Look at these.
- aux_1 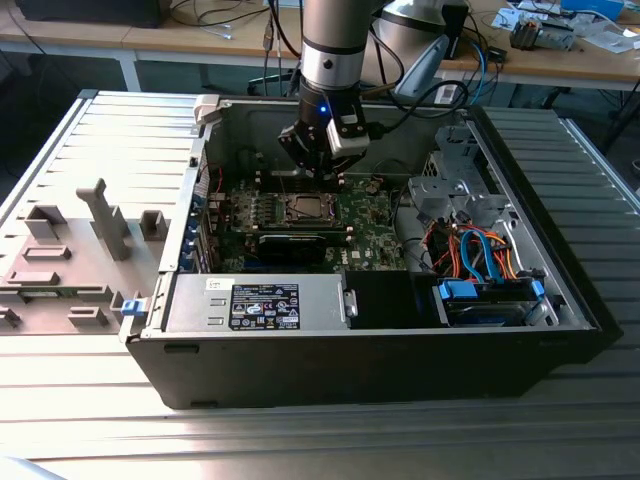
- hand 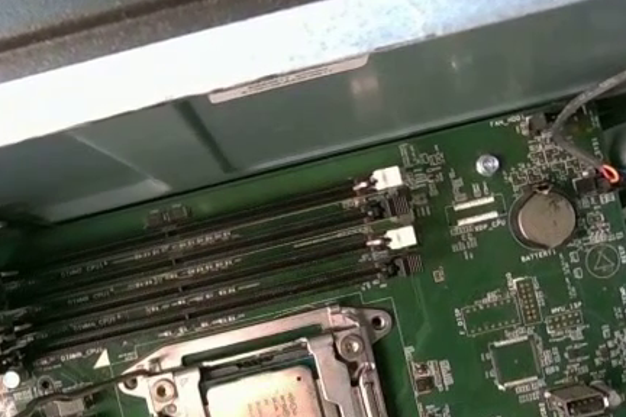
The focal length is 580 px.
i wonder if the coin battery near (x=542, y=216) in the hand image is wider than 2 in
no
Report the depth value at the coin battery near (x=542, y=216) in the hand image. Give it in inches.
~8 in
